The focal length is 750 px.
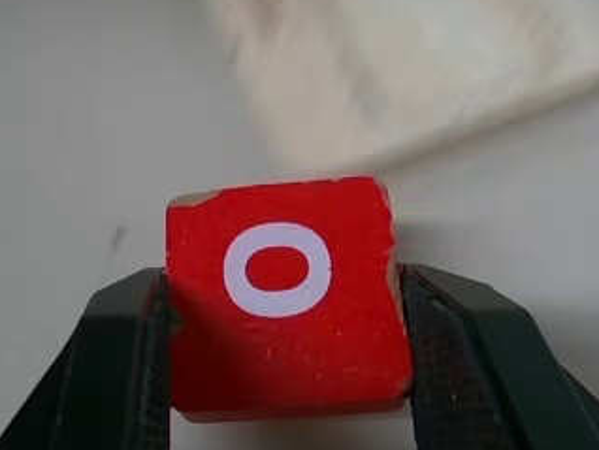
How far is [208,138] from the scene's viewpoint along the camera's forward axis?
0.13 metres

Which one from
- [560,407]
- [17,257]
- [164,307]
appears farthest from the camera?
[17,257]

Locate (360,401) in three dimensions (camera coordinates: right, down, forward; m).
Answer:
(0.007, 0.021, 0.089)

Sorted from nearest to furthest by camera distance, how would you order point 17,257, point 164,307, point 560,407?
point 560,407 → point 164,307 → point 17,257

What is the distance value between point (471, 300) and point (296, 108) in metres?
0.06

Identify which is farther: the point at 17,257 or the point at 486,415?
the point at 17,257

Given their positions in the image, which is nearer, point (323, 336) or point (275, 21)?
point (323, 336)

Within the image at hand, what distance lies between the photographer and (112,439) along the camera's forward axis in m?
0.06

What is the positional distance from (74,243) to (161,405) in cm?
5.5

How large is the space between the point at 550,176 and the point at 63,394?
0.283 feet

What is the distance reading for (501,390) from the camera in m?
0.07

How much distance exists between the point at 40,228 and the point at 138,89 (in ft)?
0.11

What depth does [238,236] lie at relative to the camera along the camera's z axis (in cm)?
9.9

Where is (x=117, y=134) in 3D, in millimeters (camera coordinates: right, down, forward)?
(-33, -17, 134)

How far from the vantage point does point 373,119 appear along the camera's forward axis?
0.13 m

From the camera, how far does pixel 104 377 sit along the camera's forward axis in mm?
70

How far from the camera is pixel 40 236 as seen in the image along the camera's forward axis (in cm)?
12.7

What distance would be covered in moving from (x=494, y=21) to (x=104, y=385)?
0.10 m

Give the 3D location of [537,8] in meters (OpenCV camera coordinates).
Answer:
(0.042, -0.038, 0.136)

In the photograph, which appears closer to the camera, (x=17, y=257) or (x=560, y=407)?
(x=560, y=407)

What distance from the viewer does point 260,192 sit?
10.2 centimetres

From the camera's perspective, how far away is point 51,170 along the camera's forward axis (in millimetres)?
133

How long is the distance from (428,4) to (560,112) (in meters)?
0.03
